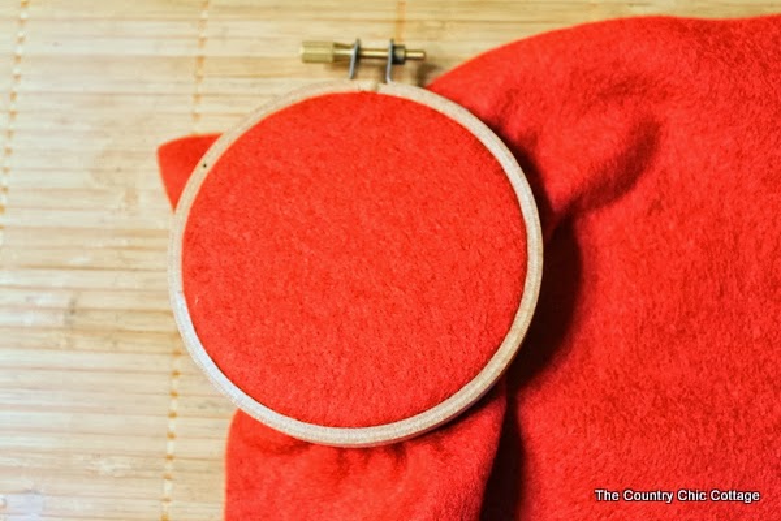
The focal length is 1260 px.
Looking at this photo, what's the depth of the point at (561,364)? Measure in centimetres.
35.0 cm
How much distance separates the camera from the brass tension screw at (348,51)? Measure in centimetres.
38.4 cm
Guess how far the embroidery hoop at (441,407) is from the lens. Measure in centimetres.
32.8 cm
